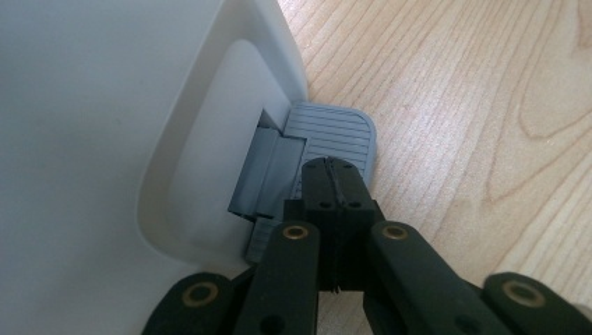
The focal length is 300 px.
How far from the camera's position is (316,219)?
0.07 meters

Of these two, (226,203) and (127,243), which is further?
(226,203)

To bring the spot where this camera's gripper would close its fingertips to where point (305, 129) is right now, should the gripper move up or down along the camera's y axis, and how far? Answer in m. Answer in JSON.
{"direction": "up", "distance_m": 0.023}

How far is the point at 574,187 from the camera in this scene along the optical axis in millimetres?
101

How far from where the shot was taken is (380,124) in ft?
0.43

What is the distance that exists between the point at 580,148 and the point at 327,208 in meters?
0.10

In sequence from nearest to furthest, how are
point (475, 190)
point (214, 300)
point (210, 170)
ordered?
1. point (214, 300)
2. point (210, 170)
3. point (475, 190)

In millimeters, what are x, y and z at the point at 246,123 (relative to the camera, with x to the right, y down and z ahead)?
(-17, -15, 103)

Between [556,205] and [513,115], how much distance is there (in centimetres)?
3.7

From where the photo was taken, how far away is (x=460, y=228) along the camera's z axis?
0.356 ft

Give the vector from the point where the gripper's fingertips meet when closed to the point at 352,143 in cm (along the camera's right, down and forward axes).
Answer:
(1.3, -1.7, 0.6)

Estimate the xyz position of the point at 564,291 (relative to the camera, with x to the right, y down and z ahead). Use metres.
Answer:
(0.083, 0.038, 0.093)

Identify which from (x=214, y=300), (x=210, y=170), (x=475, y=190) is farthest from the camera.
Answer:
(x=475, y=190)

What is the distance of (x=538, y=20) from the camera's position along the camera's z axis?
0.414 feet

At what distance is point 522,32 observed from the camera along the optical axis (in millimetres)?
126

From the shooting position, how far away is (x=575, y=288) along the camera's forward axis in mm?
92

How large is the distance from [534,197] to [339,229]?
0.08 metres

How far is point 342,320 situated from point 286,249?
2.46 inches

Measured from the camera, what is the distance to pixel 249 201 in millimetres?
105

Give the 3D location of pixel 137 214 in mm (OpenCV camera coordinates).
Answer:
(-33, 10, 62)

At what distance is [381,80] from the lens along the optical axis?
0.14m

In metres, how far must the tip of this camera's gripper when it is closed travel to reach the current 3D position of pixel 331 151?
0.01

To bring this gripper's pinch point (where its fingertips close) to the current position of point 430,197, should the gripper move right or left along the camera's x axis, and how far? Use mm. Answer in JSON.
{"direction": "right", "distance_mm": 42}

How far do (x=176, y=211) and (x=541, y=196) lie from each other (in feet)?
0.39

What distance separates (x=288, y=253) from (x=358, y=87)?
10.2cm

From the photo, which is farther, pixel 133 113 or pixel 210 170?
pixel 210 170

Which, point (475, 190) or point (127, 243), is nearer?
point (127, 243)
